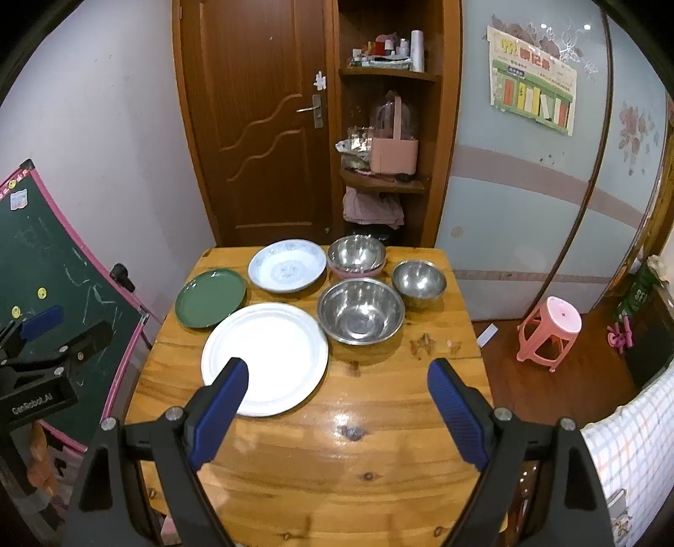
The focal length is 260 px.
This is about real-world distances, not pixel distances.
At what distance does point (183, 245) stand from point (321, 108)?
1.102 meters

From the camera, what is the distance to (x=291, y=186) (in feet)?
4.781

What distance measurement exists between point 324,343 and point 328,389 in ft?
0.259

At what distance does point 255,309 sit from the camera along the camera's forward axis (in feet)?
1.616

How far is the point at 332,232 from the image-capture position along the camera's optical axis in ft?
5.531

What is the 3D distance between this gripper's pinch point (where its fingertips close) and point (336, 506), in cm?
28.9

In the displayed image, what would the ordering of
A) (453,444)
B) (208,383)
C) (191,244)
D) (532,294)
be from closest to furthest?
1. (453,444)
2. (208,383)
3. (532,294)
4. (191,244)

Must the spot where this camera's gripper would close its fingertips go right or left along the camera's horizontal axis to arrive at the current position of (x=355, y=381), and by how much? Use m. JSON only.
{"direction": "right", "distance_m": 0.028}

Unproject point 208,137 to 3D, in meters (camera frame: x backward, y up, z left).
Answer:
(-1.197, 0.910, 0.774)

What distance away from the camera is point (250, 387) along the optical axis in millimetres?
388

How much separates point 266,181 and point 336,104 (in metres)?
0.630

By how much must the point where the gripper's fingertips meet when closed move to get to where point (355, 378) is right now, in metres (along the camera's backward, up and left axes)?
(-0.275, -0.110, -0.028)

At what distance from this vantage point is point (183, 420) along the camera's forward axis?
0.067 meters

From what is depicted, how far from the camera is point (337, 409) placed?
0.367m

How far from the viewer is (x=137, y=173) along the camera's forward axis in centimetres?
83.6

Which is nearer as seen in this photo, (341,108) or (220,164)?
(341,108)

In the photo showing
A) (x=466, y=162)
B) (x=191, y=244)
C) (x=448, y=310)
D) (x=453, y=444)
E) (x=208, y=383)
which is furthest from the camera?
(x=191, y=244)

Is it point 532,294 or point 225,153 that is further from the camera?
point 225,153

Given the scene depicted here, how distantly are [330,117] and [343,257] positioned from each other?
3.328 feet

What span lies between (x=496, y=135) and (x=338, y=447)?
946 mm

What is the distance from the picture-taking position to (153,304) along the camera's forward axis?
3.508 ft

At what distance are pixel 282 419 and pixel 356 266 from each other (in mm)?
346

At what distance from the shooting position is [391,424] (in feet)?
1.134

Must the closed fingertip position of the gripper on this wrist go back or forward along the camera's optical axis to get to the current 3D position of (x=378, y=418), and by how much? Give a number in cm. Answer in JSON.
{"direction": "forward", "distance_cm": 22.4}

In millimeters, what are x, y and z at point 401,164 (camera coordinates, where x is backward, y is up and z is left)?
(-876, 477, -242)

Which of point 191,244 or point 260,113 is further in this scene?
point 191,244

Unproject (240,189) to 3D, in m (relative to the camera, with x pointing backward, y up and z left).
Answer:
(-1.460, 0.637, 0.615)
